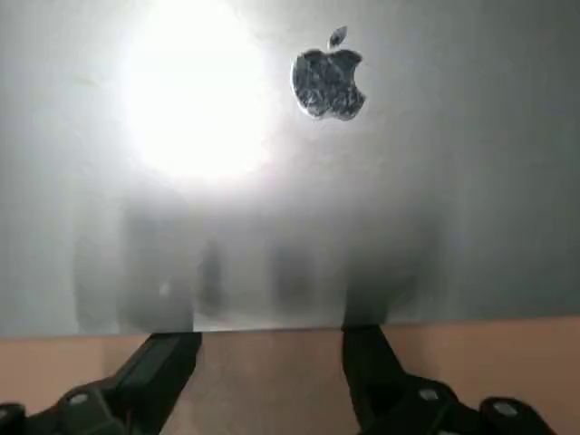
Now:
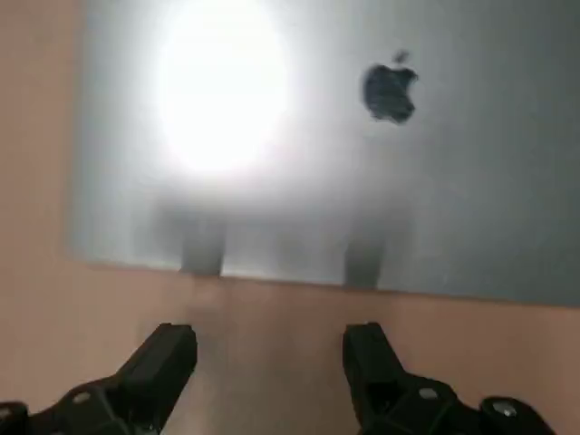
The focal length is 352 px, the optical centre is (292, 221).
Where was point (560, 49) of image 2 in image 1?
out of view
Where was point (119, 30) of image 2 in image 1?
out of view
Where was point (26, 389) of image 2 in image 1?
out of view
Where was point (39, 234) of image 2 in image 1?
out of view
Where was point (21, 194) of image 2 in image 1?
out of view
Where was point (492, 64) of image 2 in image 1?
out of view
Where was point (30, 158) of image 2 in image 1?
out of view
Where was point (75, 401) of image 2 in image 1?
on the gripper
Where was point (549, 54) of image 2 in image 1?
out of view
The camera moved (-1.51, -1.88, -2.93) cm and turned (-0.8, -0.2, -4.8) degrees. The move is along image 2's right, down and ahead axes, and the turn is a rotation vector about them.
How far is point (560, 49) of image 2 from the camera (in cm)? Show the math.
In image 1: out of view, so can't triangulate
Depth ≈ 18.8 cm
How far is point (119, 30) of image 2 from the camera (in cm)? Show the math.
In image 1: out of view, so can't triangulate
Depth ≈ 16.8 cm
